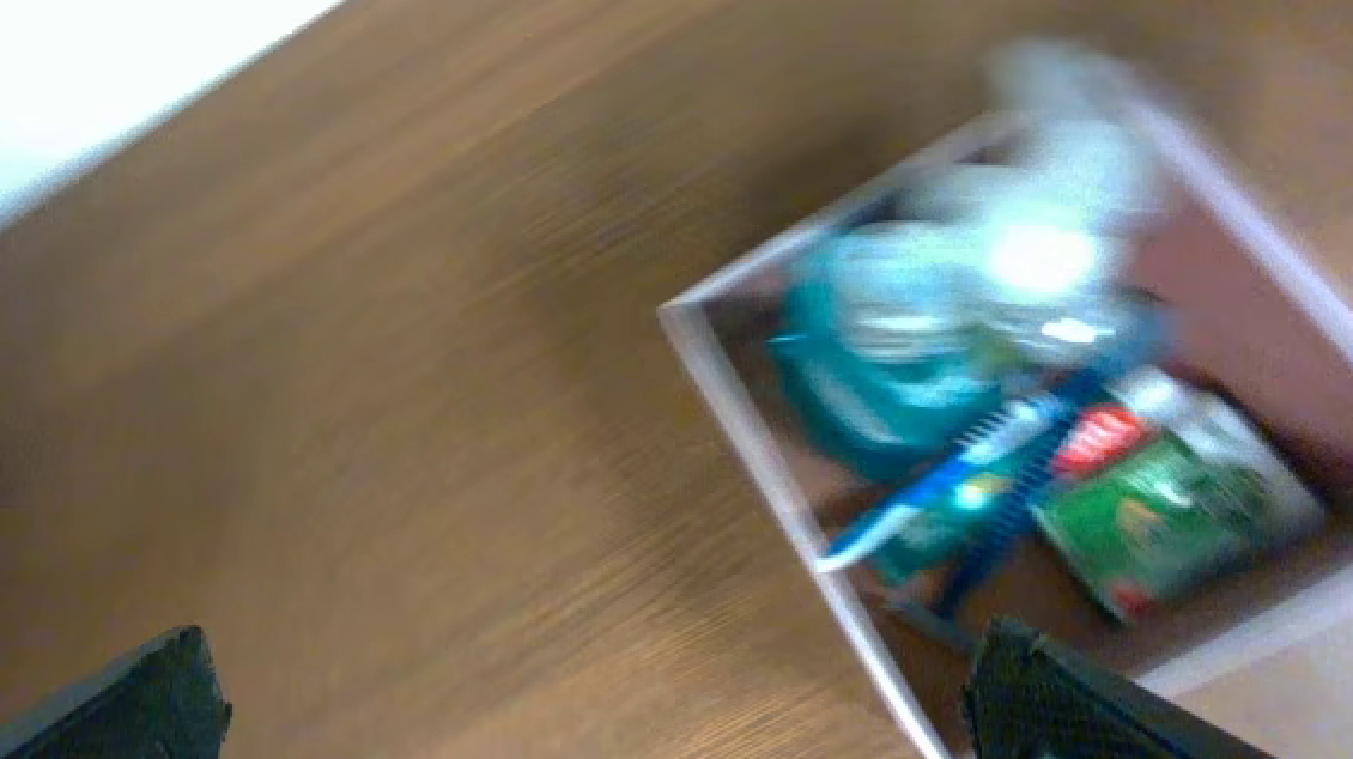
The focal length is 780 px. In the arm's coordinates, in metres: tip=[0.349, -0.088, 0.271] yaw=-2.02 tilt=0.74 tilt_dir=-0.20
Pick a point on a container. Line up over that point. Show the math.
Container: pixel (1272, 331)
Where the gripper would land: (725, 610)
Gap right in the image: about 0.209 m
Gap up in the image: about 0.104 m
Image right, in the arm's axes = (cos(yaw), sin(yaw)) = (cos(-2.02), sin(-2.02)) = (-0.434, -0.901)
Image up, in the arm's axes = (-sin(yaw), cos(yaw)) = (0.901, -0.434)
Move = gap right * image right + gap up * image up = 0.209 * (-0.434, -0.901) + 0.104 * (0.901, -0.434) = (0.003, -0.233) m
Goal = tip + move = (0.349, -0.088) + (0.003, -0.233) = (0.352, -0.321) m
Distance to move = sqrt(0.003^2 + (-0.233)^2) = 0.233 m
Lined up before moving (within 0.02 m)? 0.233 >= 0.02, so no
